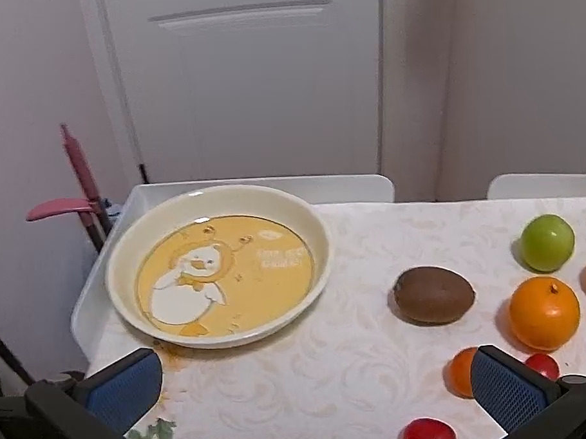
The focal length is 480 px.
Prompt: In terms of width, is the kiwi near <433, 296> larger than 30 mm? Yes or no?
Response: Yes.

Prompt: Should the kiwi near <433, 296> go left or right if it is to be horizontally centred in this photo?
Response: Left.

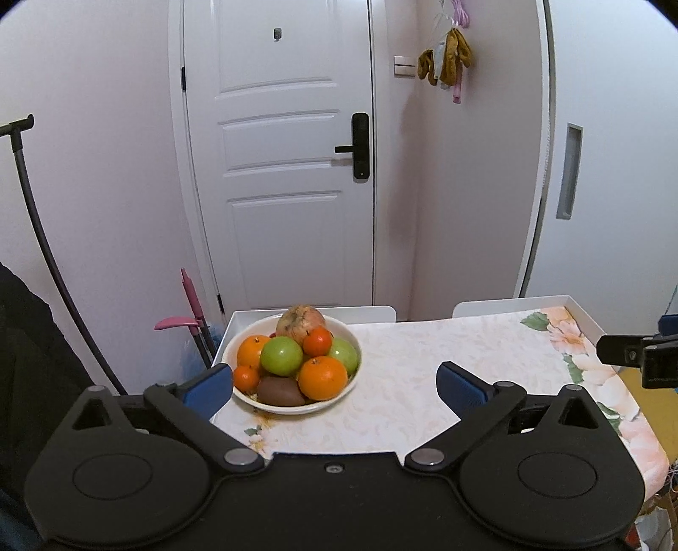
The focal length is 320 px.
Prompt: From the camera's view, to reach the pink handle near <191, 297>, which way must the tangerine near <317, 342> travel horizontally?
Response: Left.

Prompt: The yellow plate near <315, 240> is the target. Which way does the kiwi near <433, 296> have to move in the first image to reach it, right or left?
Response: Left.

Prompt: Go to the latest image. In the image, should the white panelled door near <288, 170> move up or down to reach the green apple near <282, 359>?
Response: Down.

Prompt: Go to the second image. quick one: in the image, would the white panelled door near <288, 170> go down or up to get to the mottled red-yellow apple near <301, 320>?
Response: Down.

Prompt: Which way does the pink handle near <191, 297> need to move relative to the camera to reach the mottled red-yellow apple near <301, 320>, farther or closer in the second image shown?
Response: Closer.

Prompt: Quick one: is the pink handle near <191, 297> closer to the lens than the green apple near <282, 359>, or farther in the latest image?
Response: Farther.

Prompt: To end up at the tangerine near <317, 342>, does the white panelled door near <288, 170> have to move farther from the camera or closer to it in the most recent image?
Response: Closer.

